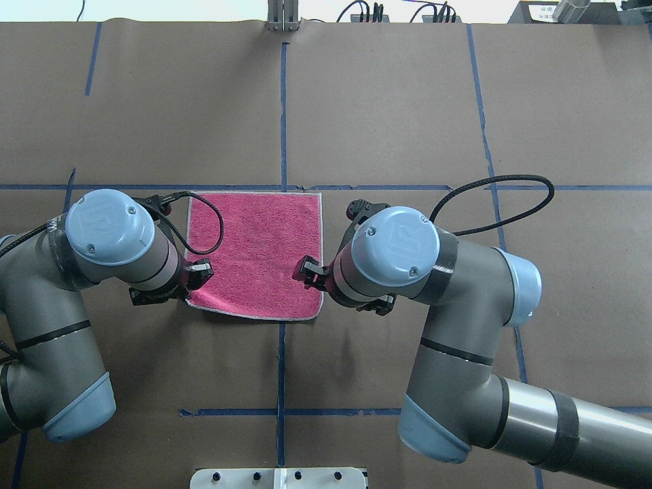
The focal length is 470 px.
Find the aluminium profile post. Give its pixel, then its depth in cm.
(282, 15), 99.2 cm
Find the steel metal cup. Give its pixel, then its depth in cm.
(567, 11), 107.8 cm
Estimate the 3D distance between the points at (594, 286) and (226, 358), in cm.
64.8
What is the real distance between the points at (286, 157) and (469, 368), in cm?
57.1
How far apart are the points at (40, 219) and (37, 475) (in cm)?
42.9
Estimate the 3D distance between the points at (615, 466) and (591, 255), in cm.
50.3
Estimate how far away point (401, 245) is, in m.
0.447
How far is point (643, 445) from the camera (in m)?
0.452
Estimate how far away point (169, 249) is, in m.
0.574
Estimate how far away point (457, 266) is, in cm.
46.9
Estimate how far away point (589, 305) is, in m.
0.822
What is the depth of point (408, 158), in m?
0.926
